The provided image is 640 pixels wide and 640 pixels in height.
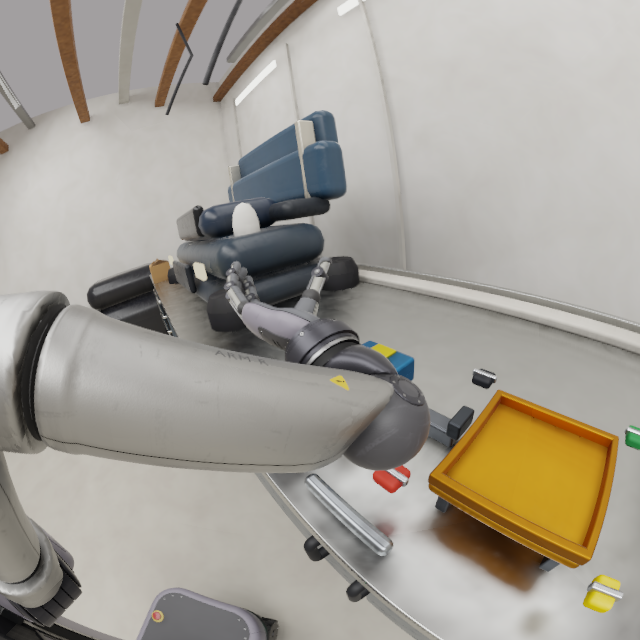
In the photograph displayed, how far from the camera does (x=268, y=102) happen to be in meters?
2.317

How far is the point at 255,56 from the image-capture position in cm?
210.2

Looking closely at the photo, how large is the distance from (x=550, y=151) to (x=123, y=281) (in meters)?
3.812

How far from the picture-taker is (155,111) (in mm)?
2651

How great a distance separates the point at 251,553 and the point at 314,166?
1641 mm

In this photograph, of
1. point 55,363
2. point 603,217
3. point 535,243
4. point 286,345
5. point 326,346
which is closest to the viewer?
point 55,363

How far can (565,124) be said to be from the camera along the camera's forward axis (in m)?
0.685

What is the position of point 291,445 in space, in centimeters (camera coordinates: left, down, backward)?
(1.3, 5.6, -11.6)

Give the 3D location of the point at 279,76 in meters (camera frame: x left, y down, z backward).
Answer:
(0.405, -2.434, -2.023)

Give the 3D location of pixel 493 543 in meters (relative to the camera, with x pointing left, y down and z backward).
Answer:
(-0.183, 0.236, -0.186)

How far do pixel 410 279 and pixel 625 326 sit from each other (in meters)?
0.737

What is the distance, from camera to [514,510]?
17.1 cm

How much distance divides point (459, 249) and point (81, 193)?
421.8 cm

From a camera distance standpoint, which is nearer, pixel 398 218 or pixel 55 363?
pixel 55 363

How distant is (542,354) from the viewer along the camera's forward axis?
46.5 cm

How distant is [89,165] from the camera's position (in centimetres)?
236.7

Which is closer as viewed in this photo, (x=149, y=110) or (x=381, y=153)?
(x=381, y=153)

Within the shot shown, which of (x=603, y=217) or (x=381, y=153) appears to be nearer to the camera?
(x=603, y=217)

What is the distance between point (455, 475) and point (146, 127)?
449.3 cm

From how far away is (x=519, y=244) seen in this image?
1149 millimetres

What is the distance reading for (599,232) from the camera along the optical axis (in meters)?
0.767

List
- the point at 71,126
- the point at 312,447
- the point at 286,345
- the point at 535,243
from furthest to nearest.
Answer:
the point at 71,126, the point at 535,243, the point at 286,345, the point at 312,447

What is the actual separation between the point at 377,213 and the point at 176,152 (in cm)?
313.0
